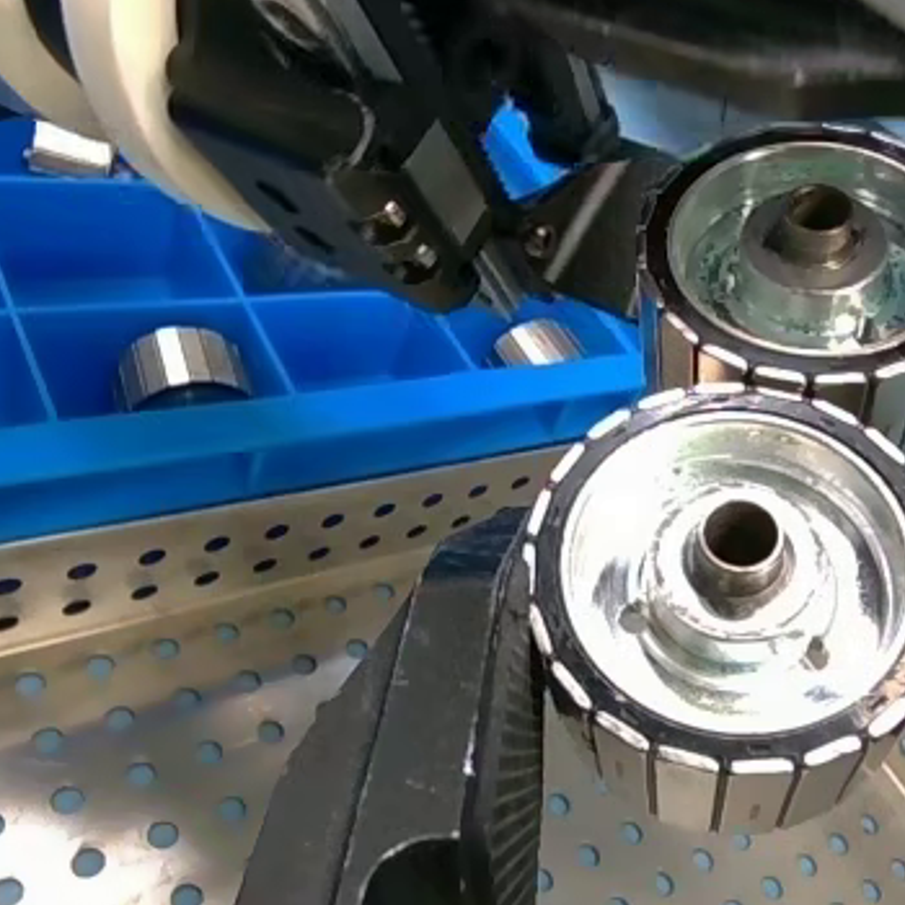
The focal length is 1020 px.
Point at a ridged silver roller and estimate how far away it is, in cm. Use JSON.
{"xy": [738, 554], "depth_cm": 8.6}
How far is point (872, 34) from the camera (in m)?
0.08
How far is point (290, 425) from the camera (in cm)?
22.3
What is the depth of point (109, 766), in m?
0.22
